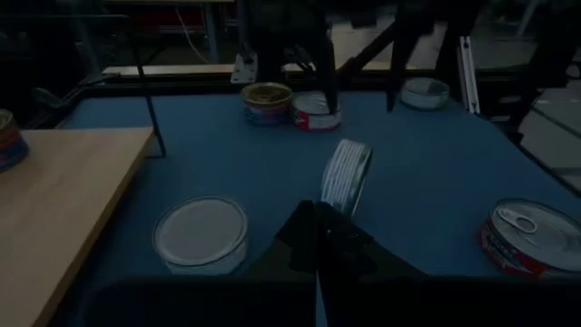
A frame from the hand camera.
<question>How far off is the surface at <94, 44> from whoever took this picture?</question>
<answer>288.0 centimeters.</answer>
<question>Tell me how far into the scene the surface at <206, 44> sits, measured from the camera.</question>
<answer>304.0 centimeters.</answer>
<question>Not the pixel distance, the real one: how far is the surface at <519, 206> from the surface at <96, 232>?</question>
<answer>40.4 centimeters.</answer>
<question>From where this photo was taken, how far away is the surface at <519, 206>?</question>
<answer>29.4 centimeters.</answer>
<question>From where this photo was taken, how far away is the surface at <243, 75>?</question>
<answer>61.0 centimeters.</answer>
